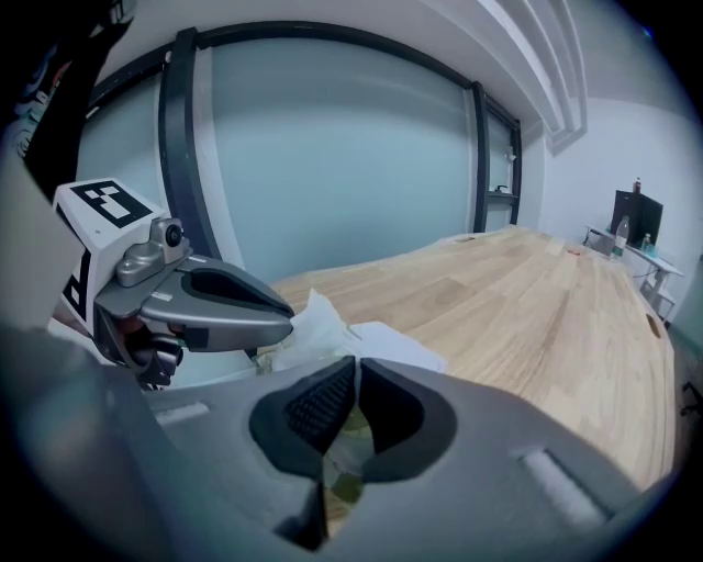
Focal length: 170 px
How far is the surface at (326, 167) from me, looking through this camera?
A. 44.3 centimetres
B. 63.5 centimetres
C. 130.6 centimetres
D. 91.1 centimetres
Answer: B.
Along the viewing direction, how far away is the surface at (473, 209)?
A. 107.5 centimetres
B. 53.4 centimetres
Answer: A.
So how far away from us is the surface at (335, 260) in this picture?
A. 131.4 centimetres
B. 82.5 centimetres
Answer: B.
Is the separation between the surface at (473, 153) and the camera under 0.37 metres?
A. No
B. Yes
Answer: A.
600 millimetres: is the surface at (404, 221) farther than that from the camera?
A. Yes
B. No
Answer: A.
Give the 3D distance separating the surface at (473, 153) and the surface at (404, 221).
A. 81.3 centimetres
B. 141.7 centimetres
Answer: A.
